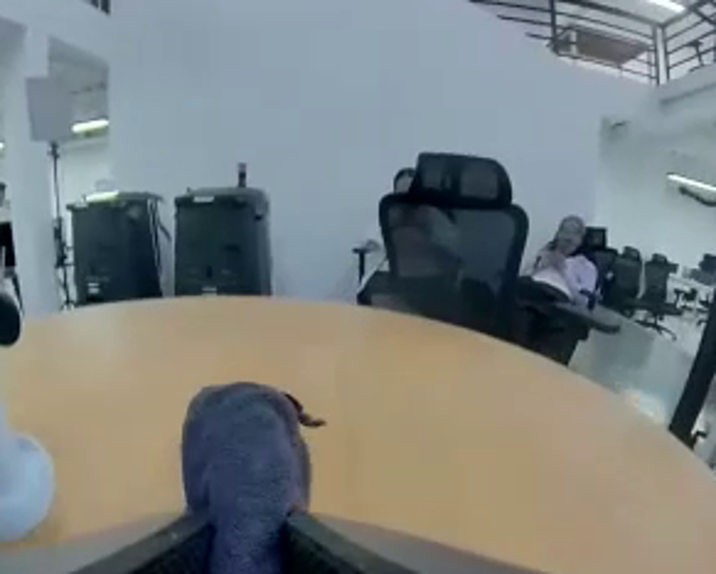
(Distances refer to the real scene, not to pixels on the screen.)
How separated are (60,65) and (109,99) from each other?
1.869 feet

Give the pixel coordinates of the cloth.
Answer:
(242,452)

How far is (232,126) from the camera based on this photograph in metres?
2.47

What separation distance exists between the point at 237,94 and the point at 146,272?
1.42 metres

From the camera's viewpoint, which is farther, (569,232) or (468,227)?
(569,232)

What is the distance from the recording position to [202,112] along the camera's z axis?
8.065 ft

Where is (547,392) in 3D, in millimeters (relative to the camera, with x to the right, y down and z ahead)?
(226, 117, 421)

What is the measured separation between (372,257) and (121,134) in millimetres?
2213

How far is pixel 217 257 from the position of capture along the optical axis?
6.647 ft

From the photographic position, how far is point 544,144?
8.115ft

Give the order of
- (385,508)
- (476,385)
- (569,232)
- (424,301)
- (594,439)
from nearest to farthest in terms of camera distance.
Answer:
(385,508) < (594,439) < (476,385) < (424,301) < (569,232)

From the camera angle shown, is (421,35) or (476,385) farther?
(421,35)

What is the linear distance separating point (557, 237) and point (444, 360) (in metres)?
2.10

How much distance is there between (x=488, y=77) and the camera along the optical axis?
2407 mm

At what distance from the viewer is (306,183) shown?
2532mm

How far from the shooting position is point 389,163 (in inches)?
98.72

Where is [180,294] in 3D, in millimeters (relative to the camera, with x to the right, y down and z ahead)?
(-1060, 27, 2067)

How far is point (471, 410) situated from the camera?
36.8cm
